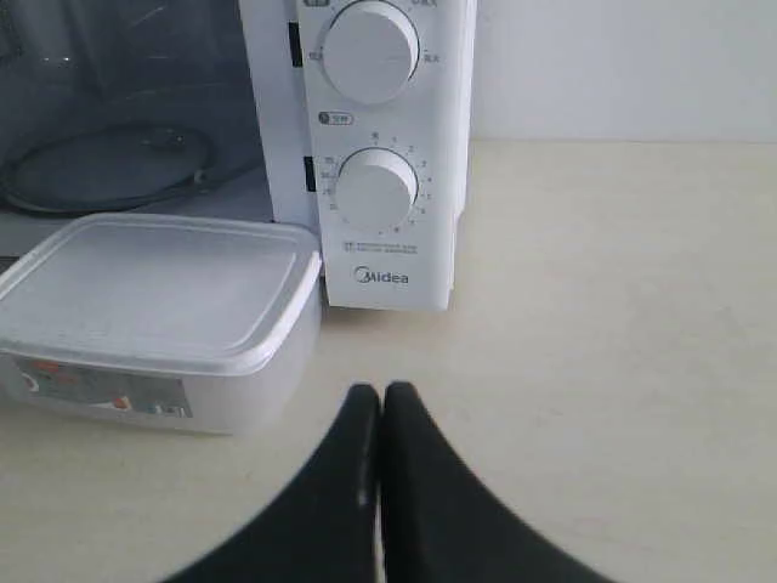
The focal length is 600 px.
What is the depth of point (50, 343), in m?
0.32
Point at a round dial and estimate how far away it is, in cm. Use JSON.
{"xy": [370, 45], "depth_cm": 28.5}
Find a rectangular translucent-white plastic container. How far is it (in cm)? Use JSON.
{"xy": [171, 322], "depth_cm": 33.0}
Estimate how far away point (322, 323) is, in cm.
41.8
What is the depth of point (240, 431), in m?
0.34
